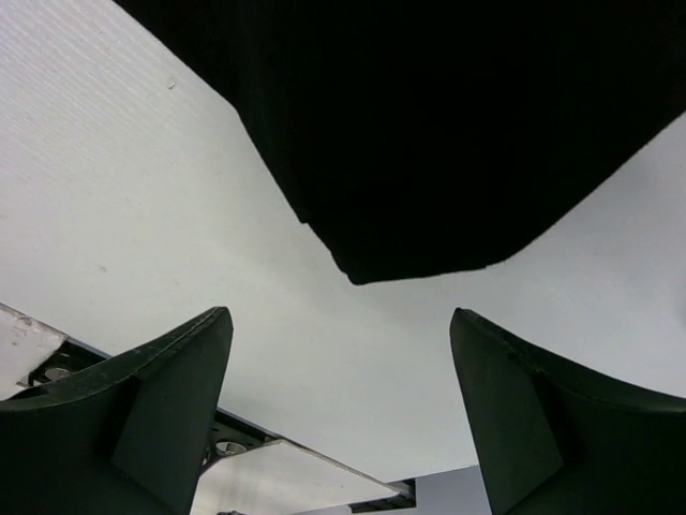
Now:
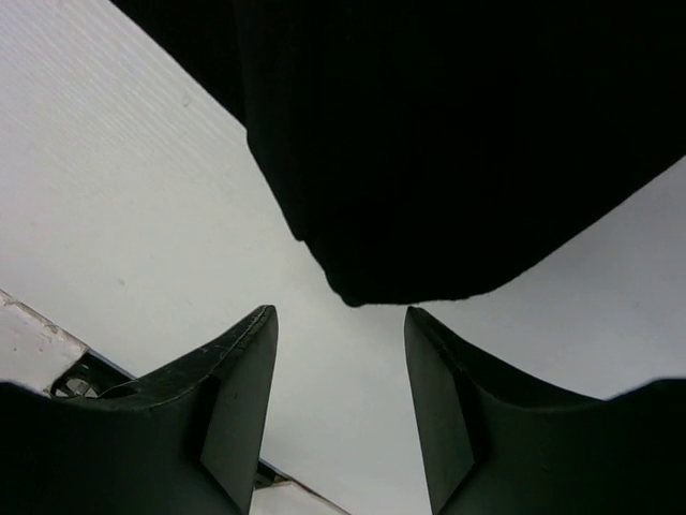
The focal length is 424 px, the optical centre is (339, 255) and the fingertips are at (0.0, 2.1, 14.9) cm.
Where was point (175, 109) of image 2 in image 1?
[158, 92]
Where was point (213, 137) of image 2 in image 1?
[200, 119]
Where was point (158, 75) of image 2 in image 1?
[140, 58]
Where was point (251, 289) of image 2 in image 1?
[245, 265]
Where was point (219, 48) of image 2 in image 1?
[208, 30]
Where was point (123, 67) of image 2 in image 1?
[100, 49]
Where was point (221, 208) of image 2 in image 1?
[211, 189]
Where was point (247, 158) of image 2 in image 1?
[237, 138]
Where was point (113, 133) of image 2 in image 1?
[89, 118]
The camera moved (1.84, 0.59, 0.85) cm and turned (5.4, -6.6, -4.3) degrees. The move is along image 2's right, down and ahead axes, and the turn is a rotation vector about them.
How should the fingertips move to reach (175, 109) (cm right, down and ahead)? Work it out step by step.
In image 1: (158, 92)
Lens distortion: small
With the camera's turn undone = (158, 92) rotated by (-5.4, 6.6, 4.3) degrees = (228, 131)
Shift in x = 228 - 175 = 53 px
Pixels from centre = 228 - 339 = -111 px
Depth = (focal length * move right - pixels from centre * move ahead) / shift = (424 * 1.84 - (-111) * 0.85) / 53 = (780.16 - (-94.35)) / 53 = 874.51 / 53 = 16.5 cm
Right of the camera = (x - centre x) * depth / focal length = (175 - 339) * 16.5 / 424 = -6.4 cm
Down from the camera = (y - centre y) * depth / focal length = (109 - 255) * 16.5 / 424 = -5.7 cm
Offset = (right, down, depth) - fingertips = (-6.4, -5.7, 16.5) - (0.0, 2.1, 14.9) = (-6.4, -7.8, 1.6) cm
Between the fingers? no
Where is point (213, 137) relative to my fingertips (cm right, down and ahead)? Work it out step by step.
In image 1: (200, 119)
Lens distortion: small
With the camera's turn undone = (200, 119) rotated by (-5.4, 6.6, 4.3) degrees = (264, 157)
Shift in x = 264 - 213 = 51 px
Pixels from centre = 264 - 339 = -75 px
Depth = (focal length * move right - pixels from centre * move ahead) / shift = (424 * 1.84 - (-75) * 0.85) / 51 = (780.16 - (-63.75)) / 51 = 843.91 / 51 = 16.5 cm
Right of the camera = (x - centre x) * depth / focal length = (213 - 339) * 16.5 / 424 = -4.9 cm
Down from the camera = (y - centre y) * depth / focal length = (137 - 255) * 16.5 / 424 = -4.6 cm
Offset = (right, down, depth) - fingertips = (-4.9, -4.6, 16.5) - (0.0, 2.1, 14.9) = (-4.9, -6.7, 1.6) cm
Between the fingers? no
